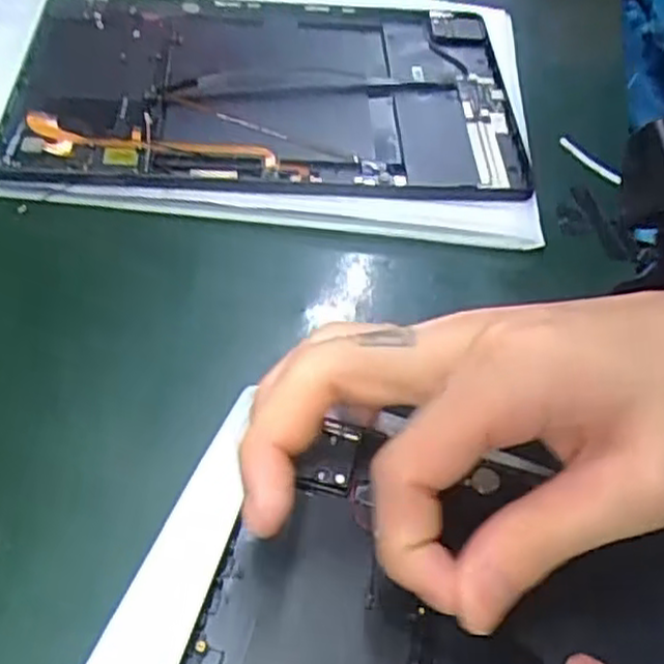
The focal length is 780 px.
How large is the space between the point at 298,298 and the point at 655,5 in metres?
0.352

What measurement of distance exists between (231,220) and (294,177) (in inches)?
1.30

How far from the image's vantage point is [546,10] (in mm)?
516

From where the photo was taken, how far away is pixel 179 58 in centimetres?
40.0

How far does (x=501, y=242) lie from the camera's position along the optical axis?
1.119ft

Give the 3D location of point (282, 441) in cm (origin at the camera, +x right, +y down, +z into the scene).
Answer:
(-1.4, 3.0, 21.0)

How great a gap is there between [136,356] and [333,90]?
0.180m

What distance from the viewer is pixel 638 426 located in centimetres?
20.0

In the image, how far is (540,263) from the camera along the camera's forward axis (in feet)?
1.129

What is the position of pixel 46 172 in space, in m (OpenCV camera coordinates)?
(-0.119, -0.066, 0.328)

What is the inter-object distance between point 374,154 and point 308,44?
89mm

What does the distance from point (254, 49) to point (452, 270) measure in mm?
165

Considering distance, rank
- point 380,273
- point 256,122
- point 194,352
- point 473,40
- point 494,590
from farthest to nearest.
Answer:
point 473,40 > point 256,122 > point 380,273 > point 194,352 > point 494,590

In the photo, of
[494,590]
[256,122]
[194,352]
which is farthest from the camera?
[256,122]

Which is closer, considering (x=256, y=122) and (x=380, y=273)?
(x=380, y=273)

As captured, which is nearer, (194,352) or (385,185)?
(194,352)

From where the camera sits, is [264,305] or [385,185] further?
[385,185]

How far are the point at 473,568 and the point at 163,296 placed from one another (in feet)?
0.542

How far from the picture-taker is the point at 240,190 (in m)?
0.333

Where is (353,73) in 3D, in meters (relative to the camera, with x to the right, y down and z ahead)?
(0.011, -0.129, 0.392)

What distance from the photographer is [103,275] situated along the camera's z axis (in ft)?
1.012

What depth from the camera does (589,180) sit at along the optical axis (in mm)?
378

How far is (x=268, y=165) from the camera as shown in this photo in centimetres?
34.7
